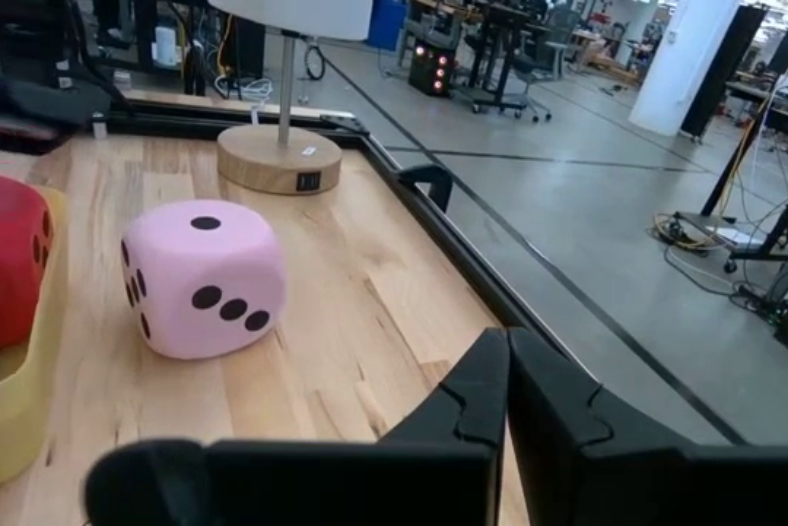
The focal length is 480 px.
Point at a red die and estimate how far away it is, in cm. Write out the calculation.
Position in the image: (24, 228)
Edge pixels: (23, 184), (23, 339)
Size in pixels = 339 - 184 = 155 px
True size ~ 9.0 cm
Distance from the camera = focal length * true size / size in pixels = 480 * 9.0 / 155 = 27.9 cm
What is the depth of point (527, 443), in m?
0.083
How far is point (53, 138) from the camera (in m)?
0.481
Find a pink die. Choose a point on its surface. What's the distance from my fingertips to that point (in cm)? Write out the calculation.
Where the fingertips would meet: pixel (507, 346), depth ~ 10.9 cm
Pink die: pixel (202, 249), depth ~ 27.5 cm
Ahead = object depth - fingertip depth = 27.5 - 10.9 = 16.6 cm
Right of the fingertips ~ -16.1 cm
Down from the fingertips ~ -2.8 cm
Total distance = sqrt(ahead**2 + right**2 + down**2) = sqrt(16.6**2 + (-16.1)**2 + (-2.8)**2) = 23.3 cm
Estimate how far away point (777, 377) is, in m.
2.092
